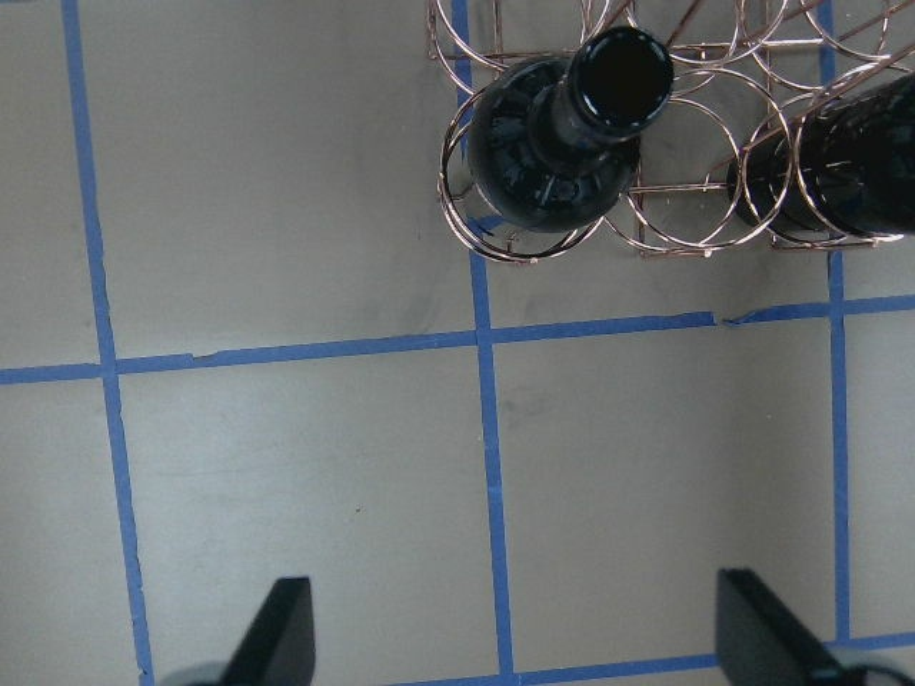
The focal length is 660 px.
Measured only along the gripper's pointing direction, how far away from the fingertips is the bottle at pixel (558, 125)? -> roughly 0.059 meters
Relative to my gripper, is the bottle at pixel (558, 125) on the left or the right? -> right
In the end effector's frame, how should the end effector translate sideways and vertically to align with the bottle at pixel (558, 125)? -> right by 0.019 meters; up by 0.123 meters
